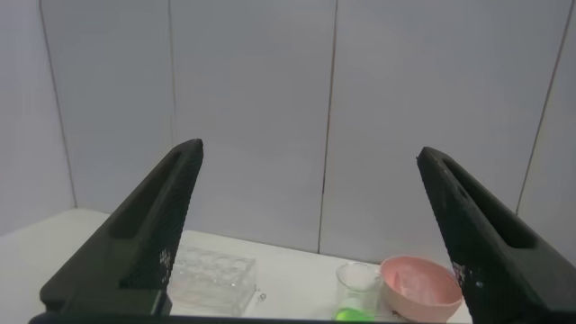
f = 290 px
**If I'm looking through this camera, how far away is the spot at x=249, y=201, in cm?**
76.1 cm

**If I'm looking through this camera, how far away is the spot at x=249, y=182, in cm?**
74.7 cm

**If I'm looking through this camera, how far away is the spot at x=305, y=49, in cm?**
62.7 cm

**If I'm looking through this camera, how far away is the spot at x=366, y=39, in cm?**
59.0 cm

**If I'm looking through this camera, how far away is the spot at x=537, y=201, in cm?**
58.1 cm

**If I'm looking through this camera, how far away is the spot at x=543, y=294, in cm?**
6.4 cm

